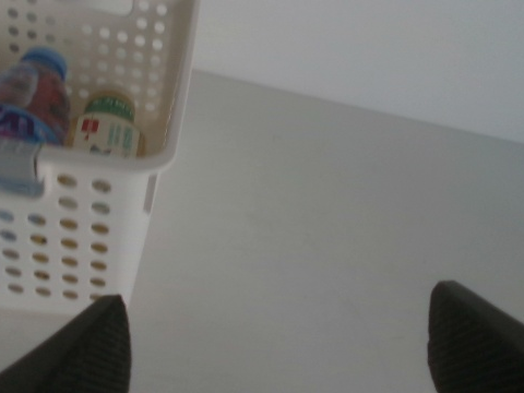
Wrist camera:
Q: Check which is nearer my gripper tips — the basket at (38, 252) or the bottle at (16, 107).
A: basket
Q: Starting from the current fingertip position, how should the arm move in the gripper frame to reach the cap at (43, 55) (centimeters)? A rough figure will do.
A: left 18, up 4 and forward 30
